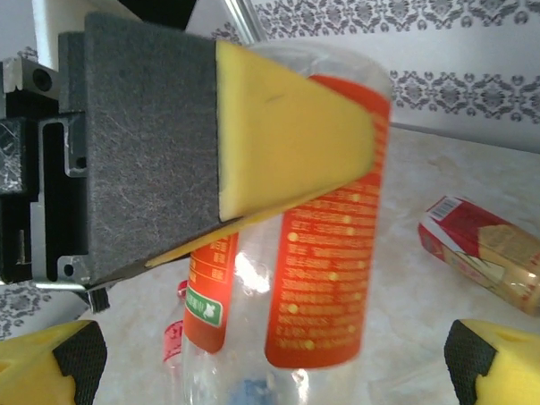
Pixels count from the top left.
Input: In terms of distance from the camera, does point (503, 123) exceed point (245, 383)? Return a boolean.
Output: True
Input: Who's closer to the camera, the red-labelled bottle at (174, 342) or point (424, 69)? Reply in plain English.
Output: The red-labelled bottle at (174, 342), it seems.
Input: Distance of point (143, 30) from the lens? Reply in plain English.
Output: Approximately 7.2 cm.
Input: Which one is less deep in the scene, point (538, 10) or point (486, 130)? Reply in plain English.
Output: Point (538, 10) is the nearer one.
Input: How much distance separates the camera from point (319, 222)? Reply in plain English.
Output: It's roughly 8.7 cm from the lens.
